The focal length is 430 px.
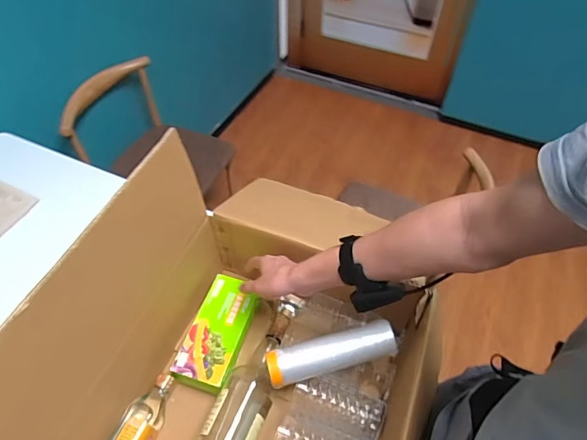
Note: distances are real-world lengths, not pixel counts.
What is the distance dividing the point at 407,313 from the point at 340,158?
6.161ft

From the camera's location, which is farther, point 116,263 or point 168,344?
point 168,344

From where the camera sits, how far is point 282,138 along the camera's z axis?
2.534 m

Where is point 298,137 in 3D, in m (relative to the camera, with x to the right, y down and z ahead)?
(0.031, -0.497, 2.587)

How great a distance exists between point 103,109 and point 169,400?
1276 millimetres

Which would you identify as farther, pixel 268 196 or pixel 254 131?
pixel 254 131

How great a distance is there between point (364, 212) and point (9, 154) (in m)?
0.928

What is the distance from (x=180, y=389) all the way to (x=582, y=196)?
2.231 ft

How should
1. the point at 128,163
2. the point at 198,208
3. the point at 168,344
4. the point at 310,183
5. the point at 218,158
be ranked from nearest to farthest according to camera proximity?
the point at 198,208
the point at 168,344
the point at 128,163
the point at 218,158
the point at 310,183

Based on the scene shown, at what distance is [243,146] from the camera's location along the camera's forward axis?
2.431 meters

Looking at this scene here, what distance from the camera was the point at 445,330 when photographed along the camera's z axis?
1.701 metres

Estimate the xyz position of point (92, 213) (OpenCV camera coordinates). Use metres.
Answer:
(-0.495, -0.016, 1.061)

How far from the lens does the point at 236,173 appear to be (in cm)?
237.8

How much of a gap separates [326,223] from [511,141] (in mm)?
2162

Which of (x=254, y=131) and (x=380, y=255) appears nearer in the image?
(x=380, y=255)

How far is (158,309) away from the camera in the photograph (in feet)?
2.417

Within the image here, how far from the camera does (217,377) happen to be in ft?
2.318

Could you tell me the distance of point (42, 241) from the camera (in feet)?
3.287

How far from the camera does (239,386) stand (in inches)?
27.74

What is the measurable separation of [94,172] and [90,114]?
0.643 meters

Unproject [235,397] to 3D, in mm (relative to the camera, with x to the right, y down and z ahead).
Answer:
(-93, 286, 693)

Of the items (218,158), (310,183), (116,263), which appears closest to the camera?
(116,263)

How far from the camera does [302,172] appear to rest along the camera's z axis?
248.9cm
